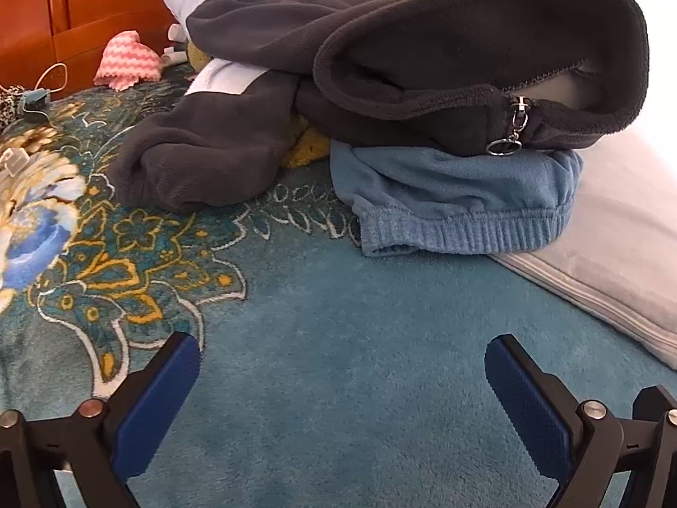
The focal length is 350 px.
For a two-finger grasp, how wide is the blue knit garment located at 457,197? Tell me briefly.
The blue knit garment located at 457,197: about 53 mm.
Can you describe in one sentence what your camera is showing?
A dark grey fleece garment with a zip and a blue garment with a ribbed edge lie on a teal floral blanket, with the two gripper jaws open in the foreground.
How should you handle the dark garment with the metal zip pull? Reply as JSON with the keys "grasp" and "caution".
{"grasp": "pinch a thick fold of the soft fabric and lift slowly", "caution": "avoid closing on the metal zip pull and don't drag the other clothes along"}
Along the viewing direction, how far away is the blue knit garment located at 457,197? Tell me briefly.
Depth: 191 mm.
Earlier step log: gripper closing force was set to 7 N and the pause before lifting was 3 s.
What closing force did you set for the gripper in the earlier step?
The gripper closing force was set to 7 N.
